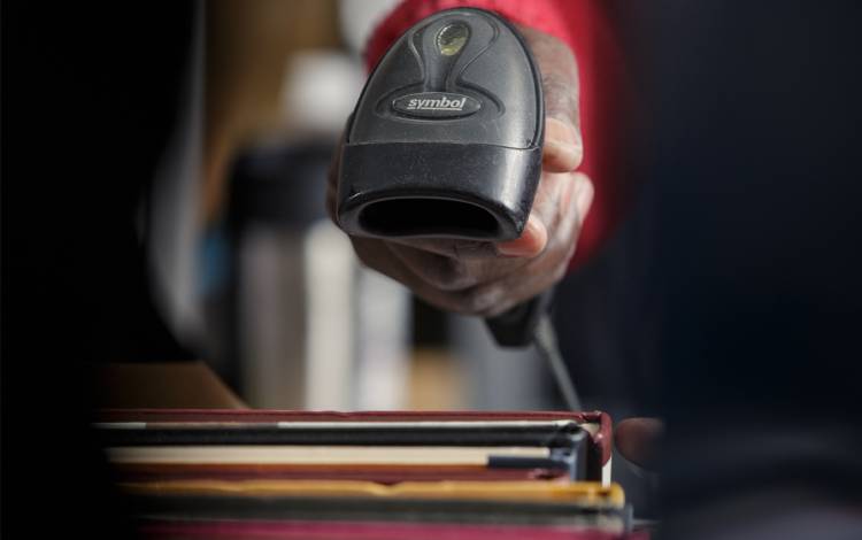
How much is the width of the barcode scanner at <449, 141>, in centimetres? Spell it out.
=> seven centimetres
